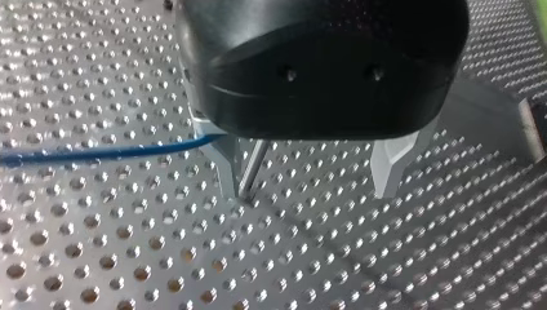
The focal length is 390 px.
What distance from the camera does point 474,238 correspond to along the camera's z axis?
320 mm

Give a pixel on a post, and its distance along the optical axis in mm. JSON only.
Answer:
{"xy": [253, 171], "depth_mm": 260}

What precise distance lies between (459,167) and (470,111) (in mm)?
97

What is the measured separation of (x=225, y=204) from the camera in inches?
10.59

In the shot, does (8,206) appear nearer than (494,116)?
Yes

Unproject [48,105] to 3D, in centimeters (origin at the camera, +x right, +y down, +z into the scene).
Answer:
(-15.9, -4.0, 27.4)

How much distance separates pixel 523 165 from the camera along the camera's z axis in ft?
1.315

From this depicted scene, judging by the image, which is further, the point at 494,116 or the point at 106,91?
the point at 494,116

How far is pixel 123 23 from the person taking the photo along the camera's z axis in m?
0.350

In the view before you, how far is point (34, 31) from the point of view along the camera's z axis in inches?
12.29

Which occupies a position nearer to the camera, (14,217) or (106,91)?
(14,217)

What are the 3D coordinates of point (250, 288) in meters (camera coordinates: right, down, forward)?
(-0.016, 0.076, 0.240)

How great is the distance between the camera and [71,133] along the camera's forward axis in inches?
10.48

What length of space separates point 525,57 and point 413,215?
39.9 centimetres

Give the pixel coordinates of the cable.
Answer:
(97, 154)

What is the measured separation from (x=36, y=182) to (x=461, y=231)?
1.014 feet

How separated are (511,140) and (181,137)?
34.9 centimetres

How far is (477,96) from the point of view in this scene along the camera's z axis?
459mm

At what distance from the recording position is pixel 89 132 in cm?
27.1
